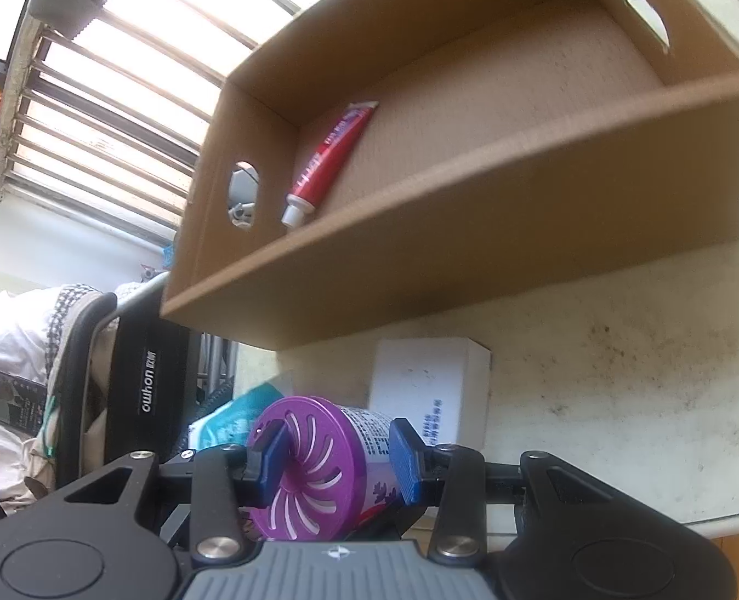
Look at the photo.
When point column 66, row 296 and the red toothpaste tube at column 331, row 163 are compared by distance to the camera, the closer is the red toothpaste tube at column 331, row 163.
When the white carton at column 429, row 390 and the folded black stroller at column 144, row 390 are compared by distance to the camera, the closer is the white carton.
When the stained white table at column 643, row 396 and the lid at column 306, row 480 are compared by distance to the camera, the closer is the lid.
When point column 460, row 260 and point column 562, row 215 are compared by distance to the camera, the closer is point column 562, row 215.
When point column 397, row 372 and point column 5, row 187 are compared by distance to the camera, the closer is point column 397, row 372.
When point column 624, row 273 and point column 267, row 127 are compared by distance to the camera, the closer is point column 624, row 273.
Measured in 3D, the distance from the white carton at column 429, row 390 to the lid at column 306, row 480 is 99 mm.
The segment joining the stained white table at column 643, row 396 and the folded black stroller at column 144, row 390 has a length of 541 mm.
